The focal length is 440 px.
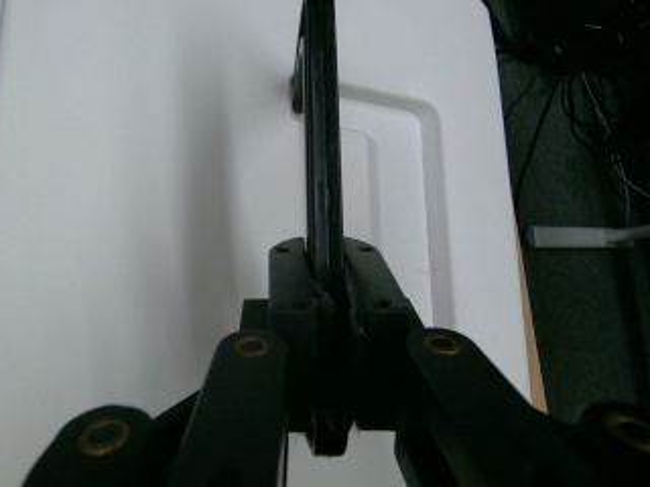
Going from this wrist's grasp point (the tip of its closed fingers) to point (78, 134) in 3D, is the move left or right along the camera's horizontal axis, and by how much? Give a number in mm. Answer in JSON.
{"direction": "left", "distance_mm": 114}

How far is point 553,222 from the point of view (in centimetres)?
148.3

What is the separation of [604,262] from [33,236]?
5.816 ft

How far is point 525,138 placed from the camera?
1475 mm

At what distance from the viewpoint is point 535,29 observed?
1.484 meters

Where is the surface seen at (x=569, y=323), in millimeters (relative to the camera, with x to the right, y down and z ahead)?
(768, 254, 1466)

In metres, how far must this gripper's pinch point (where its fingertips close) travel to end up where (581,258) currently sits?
1.652

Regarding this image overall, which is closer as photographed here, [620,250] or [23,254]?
[23,254]

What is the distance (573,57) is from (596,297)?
2.578 feet

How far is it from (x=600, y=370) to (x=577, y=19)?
1.125 m

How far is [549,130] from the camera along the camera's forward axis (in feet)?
5.029

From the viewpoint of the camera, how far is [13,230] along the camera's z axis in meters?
0.179

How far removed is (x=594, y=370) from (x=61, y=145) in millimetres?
1695

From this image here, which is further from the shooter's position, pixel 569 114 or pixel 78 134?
pixel 569 114

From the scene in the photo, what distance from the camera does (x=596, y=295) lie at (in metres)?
1.550

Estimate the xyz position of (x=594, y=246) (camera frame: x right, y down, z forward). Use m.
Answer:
(0.888, 0.011, 1.549)

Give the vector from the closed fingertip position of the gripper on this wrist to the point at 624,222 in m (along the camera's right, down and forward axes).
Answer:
(1.060, -0.084, 1.554)

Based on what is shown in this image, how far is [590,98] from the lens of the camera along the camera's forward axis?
165.9 cm

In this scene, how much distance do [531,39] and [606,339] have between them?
1.014 metres

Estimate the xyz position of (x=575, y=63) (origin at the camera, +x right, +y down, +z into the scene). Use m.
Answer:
(0.811, -0.585, 1.512)

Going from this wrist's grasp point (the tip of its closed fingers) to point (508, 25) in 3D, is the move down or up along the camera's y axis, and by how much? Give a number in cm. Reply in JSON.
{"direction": "up", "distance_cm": 70.9}

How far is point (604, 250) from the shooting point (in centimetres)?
159.8

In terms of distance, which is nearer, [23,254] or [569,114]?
[23,254]

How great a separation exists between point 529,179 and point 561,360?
1.870ft

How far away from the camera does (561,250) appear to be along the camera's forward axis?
1491 millimetres
